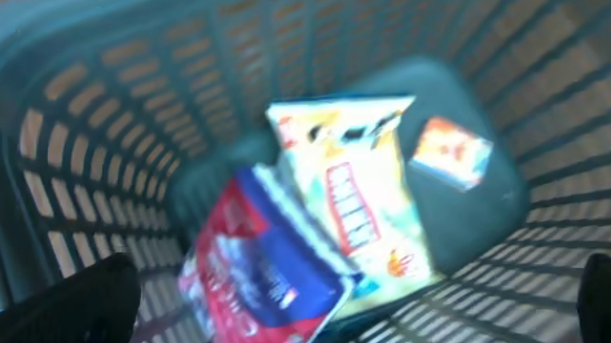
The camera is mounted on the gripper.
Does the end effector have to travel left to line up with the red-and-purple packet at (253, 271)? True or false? true
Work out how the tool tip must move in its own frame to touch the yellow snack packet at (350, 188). 0.1 centimetres left, then 15.8 centimetres down, then 26.8 centimetres forward
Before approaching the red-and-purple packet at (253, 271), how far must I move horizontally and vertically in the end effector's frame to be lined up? 7.3 centimetres left, then 16.0 centimetres down
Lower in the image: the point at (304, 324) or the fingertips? the point at (304, 324)
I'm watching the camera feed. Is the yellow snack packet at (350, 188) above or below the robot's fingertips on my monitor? above
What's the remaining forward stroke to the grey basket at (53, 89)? 14.9 centimetres
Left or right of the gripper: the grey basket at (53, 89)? left
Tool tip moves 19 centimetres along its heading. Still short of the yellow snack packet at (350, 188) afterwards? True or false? true
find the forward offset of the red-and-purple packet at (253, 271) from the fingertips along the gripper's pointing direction 16.3 centimetres
